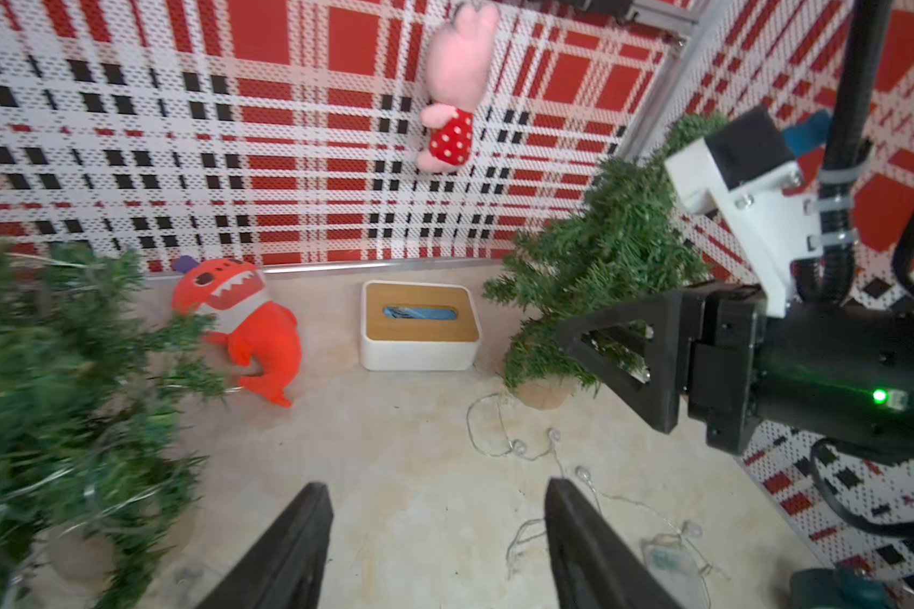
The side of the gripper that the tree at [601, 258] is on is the right.
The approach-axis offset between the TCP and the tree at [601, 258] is 12.2 in.
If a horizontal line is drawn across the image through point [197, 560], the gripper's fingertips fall above it.
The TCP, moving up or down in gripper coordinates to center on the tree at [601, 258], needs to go 2.3 in down.
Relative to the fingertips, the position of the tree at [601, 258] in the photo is higher.
